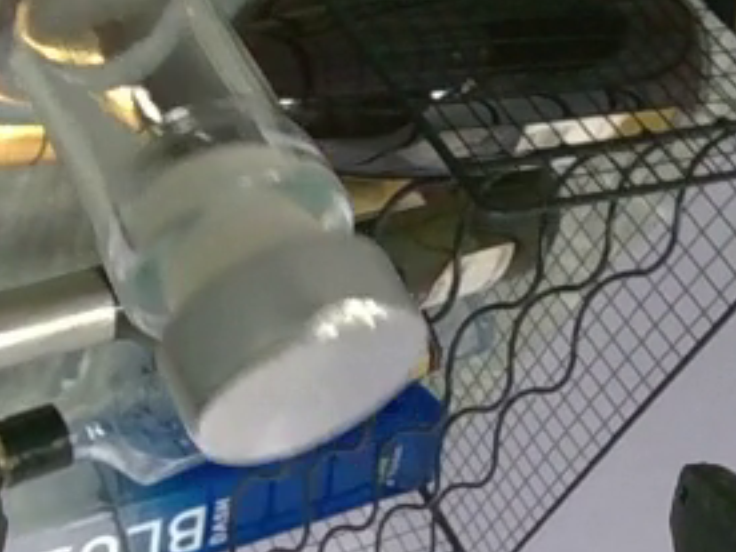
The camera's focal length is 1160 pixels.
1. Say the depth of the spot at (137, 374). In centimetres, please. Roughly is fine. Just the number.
58
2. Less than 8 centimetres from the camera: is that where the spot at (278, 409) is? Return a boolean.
false
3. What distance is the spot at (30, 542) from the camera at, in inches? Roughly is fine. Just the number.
21
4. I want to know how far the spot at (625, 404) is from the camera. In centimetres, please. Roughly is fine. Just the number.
79
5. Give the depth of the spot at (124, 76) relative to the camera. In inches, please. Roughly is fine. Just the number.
7
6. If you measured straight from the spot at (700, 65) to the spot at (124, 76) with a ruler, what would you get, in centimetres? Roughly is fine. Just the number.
36
